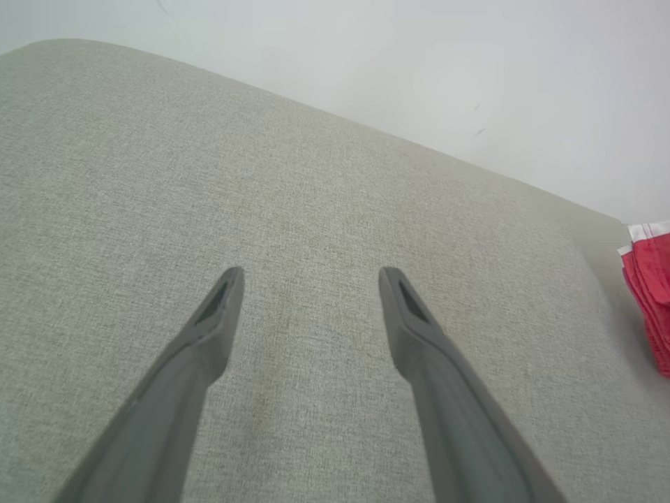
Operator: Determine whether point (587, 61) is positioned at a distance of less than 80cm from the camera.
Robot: Yep.
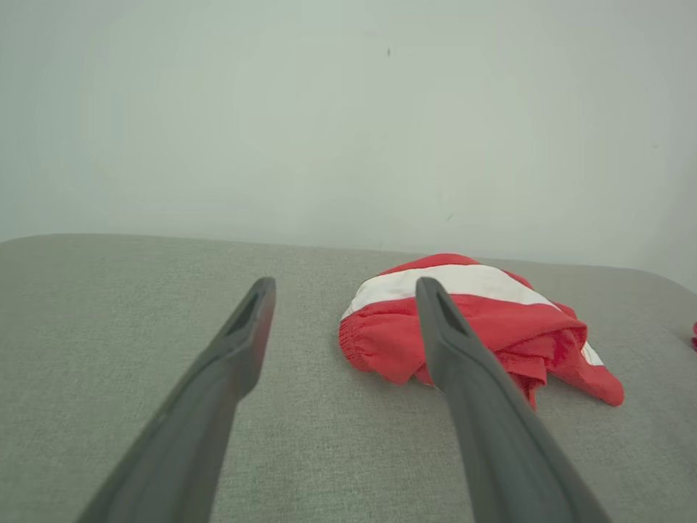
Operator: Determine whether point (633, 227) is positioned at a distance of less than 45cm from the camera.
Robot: Nope.
